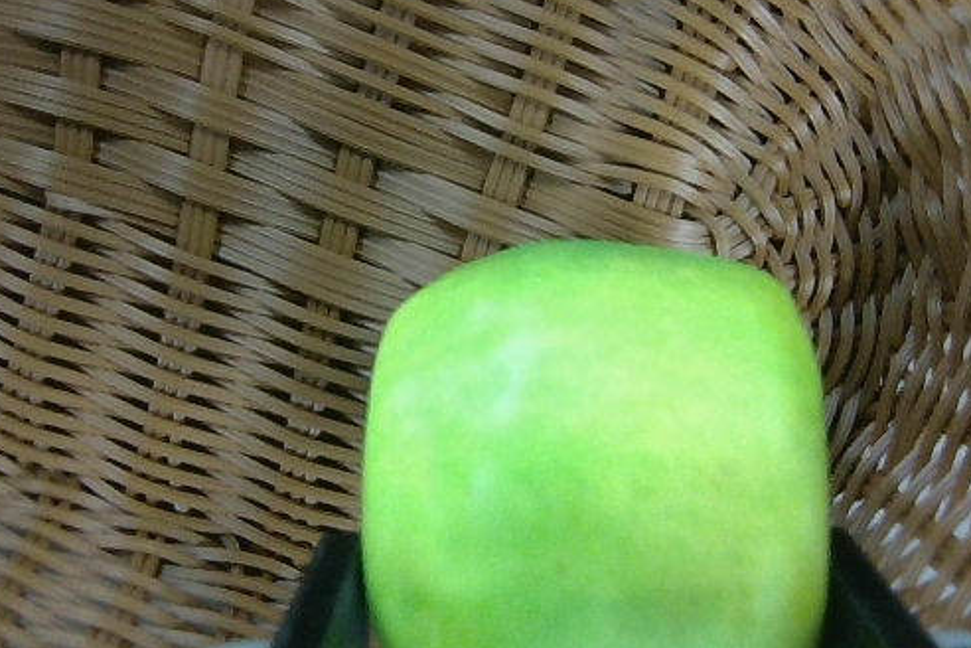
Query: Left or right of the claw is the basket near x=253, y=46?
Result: left
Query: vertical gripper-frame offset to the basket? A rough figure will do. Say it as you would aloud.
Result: up: ten centimetres
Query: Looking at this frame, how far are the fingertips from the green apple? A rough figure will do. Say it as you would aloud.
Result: four centimetres
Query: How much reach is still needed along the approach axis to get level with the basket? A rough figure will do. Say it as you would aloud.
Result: four centimetres
